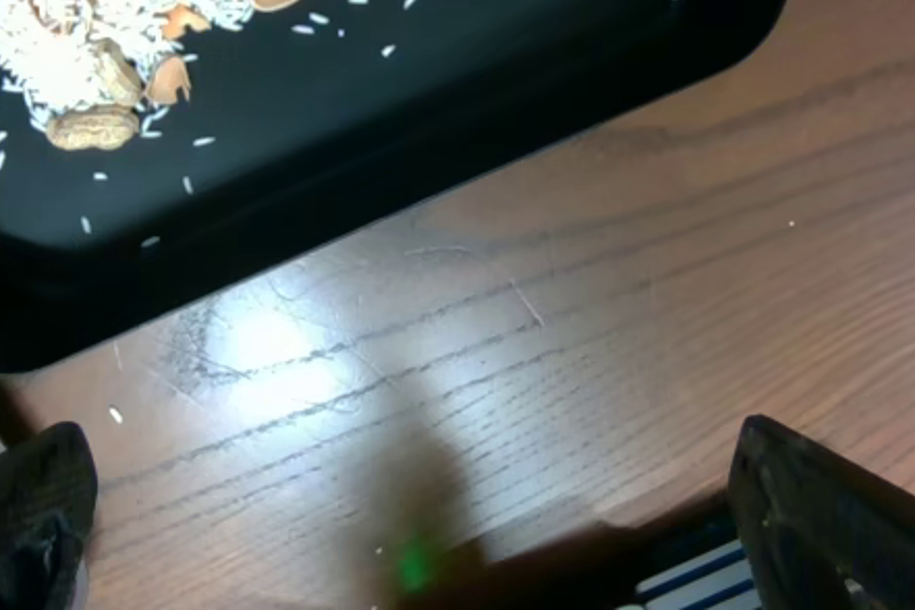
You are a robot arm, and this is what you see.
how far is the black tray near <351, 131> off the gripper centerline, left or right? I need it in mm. Left 17 millimeters
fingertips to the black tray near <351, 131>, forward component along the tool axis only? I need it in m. About 0.149 meters
